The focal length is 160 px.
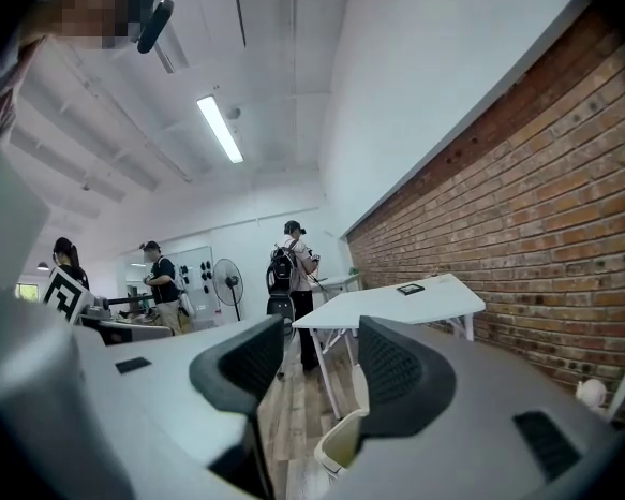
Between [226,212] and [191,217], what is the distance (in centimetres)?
82.9

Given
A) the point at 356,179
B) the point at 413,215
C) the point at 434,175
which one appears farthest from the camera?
the point at 356,179

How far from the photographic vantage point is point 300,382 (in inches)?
48.43

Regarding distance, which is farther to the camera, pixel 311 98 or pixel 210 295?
pixel 210 295

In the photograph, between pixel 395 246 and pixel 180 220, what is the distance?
3910 millimetres

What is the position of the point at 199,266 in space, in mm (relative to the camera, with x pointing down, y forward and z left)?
(566, 4577, 3576)

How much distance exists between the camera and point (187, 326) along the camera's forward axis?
3.691m

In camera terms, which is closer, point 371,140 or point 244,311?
point 371,140

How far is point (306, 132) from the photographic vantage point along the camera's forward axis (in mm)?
2232

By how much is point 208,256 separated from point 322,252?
383.9cm

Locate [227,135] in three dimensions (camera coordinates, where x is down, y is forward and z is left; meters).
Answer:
(-1.450, 1.664, 1.115)

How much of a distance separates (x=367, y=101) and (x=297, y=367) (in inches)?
99.45

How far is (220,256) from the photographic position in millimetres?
2887

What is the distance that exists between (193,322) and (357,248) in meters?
5.084

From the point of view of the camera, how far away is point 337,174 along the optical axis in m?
2.125

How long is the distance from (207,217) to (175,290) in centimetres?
169.9

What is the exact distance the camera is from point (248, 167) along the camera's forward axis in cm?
300.6

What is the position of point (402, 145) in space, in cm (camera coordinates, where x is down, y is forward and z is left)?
(-63.6, 78.4, -54.8)

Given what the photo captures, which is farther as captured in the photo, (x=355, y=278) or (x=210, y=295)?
(x=210, y=295)

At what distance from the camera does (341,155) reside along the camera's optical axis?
1771 mm

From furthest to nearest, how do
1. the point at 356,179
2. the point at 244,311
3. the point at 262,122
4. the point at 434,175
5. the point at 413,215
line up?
the point at 244,311 > the point at 262,122 > the point at 356,179 > the point at 413,215 > the point at 434,175

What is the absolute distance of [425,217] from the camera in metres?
0.941

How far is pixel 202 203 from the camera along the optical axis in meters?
2.929
